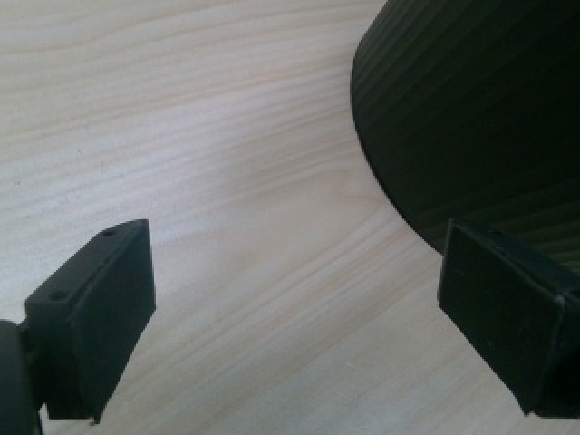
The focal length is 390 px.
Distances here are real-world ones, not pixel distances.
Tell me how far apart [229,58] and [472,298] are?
16.6 centimetres

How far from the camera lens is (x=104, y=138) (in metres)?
0.163

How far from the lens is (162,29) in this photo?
0.190m

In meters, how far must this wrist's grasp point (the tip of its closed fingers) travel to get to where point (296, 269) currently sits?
0.069

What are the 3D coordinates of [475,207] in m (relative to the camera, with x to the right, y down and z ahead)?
(0.080, -0.004, 0.178)

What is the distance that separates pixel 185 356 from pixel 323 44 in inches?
7.30

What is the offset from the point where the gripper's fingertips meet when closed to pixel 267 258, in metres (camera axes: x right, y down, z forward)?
(-0.011, 0.011, 0.063)

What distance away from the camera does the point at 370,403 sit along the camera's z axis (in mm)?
176

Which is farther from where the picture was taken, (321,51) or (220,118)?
(321,51)

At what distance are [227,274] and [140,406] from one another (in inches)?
2.35

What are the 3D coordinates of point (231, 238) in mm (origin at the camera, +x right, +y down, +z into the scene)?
(-26, 9, 173)

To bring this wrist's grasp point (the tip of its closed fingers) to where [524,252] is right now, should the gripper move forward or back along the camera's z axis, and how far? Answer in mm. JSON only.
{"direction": "back", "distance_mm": 31}

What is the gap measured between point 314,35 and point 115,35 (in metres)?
0.111

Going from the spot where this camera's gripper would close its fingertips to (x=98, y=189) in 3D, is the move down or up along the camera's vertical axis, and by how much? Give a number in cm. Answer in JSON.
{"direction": "up", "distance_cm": 1.9}

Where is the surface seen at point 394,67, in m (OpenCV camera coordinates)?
(0.049, -0.071, 0.190)

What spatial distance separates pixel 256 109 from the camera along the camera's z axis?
0.198 metres

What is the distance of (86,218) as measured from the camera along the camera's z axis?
0.494 feet

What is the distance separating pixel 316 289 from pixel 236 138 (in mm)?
81

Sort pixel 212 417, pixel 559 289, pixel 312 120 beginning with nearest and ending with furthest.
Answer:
pixel 559 289, pixel 212 417, pixel 312 120

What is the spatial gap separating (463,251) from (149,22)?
0.178m

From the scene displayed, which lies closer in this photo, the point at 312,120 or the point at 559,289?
the point at 559,289

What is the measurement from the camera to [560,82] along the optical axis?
0.128 metres

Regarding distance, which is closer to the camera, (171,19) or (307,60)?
(171,19)

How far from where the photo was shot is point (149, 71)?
0.181 metres

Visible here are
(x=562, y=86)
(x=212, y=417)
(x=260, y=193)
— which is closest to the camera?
(x=562, y=86)

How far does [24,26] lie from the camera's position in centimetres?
16.3

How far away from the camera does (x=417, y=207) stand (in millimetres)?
203
